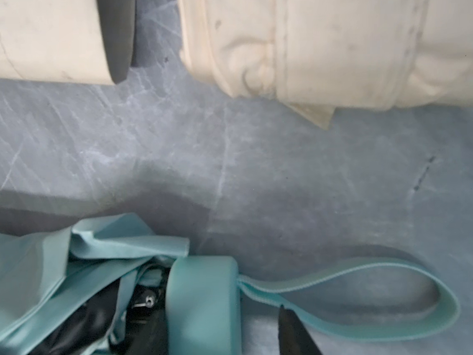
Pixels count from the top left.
The stiff mint umbrella handle located at (x=205, y=333) — depth? [cm] Roughly is fine. Leave out the unit.
Answer: 8
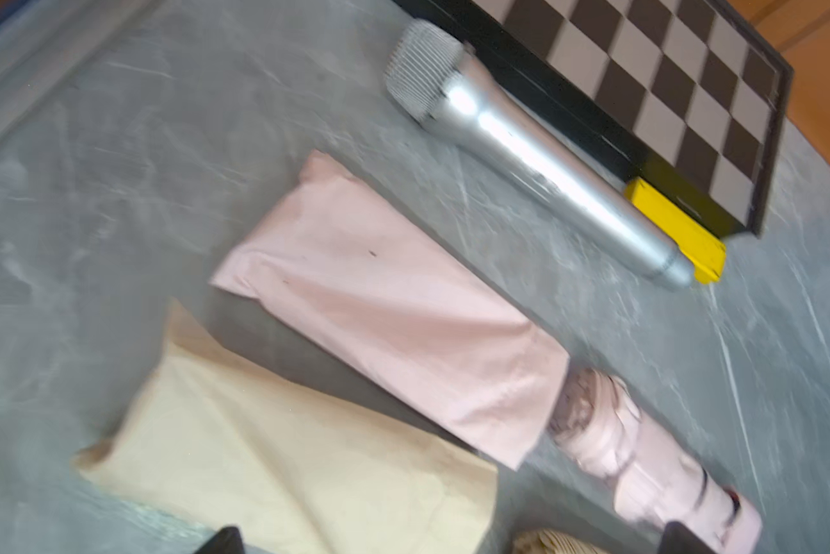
The cream sleeve located at (x=293, y=459) — depth? [cm] Roughly is fine. Leave out the unit.
Answer: 18
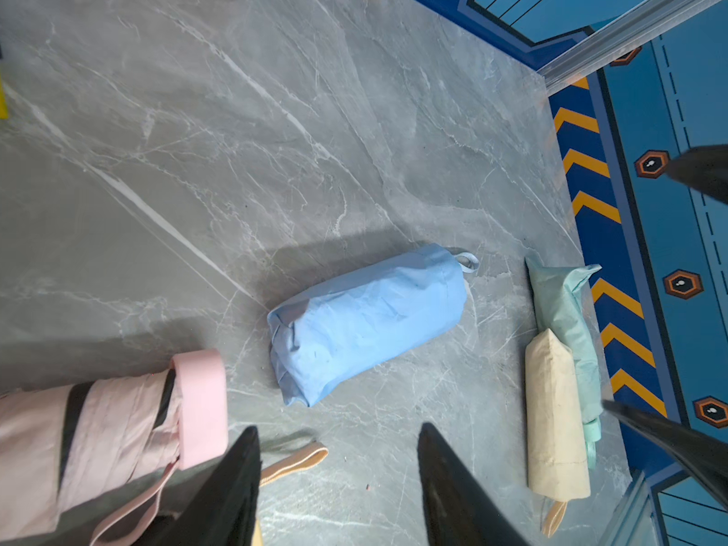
The bare pink umbrella located at (x=103, y=425) — depth? [cm] Roughly is fine. Leave out the unit.
Answer: 13
